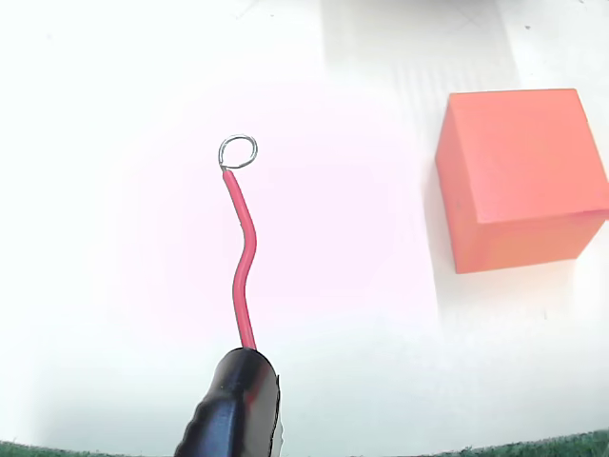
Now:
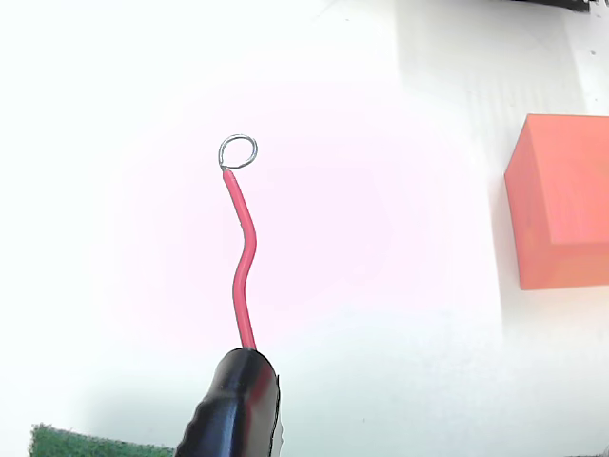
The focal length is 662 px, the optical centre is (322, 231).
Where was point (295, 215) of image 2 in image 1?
[224, 213]
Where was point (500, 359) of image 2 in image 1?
[438, 346]
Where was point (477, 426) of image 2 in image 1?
[418, 415]
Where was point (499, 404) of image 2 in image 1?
[440, 391]
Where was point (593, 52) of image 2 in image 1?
[527, 27]
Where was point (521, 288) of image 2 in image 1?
[457, 271]
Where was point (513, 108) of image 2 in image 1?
[443, 89]
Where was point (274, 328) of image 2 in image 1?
[208, 327]
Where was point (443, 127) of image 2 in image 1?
[371, 114]
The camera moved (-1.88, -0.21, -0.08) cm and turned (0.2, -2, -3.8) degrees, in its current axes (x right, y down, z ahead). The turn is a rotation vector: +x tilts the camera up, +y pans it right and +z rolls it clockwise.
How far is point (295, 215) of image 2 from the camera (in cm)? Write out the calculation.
Match in image 1: (224, 213)
Lens distortion: small
Without the rotation = (224, 213) rotated by (-0.2, 2, 3.8) degrees = (249, 210)
Shift in x = 249 − 295 = -46 px
Pixels from centre = 249 − 322 = -73 px
Depth = (focal length × move right − pixels from centre × move ahead) ÷ shift = (662 × (-1.88) − (-73) × (-0.08)) ÷ (-46) = (-1244.56 − 5.84) ÷ (-46) = -1250.4 ÷ (-46) = 27.2 cm
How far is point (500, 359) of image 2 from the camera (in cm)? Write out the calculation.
Match in image 1: (438, 346)
Lens distortion: too large to triangulate
Depth ≈ 23.5 cm
